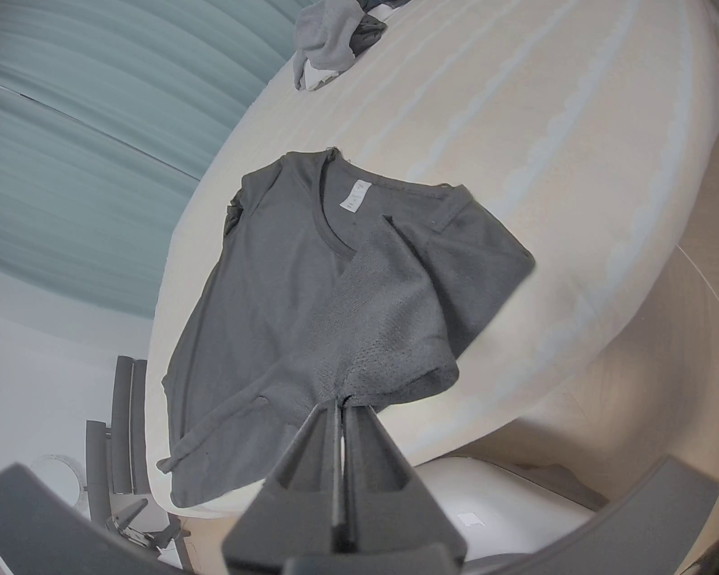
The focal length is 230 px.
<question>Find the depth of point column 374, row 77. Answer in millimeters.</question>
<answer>The depth is 261 millimeters.</answer>
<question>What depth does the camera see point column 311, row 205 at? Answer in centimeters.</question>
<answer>Around 24.4 centimeters.</answer>
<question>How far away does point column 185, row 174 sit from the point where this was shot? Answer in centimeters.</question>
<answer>About 121.1 centimeters from the camera.</answer>
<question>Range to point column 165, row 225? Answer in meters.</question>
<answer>The depth is 1.378 meters.</answer>
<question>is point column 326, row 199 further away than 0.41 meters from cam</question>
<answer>No.</answer>
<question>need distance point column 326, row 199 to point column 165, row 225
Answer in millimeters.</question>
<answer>approx 1861 millimeters</answer>
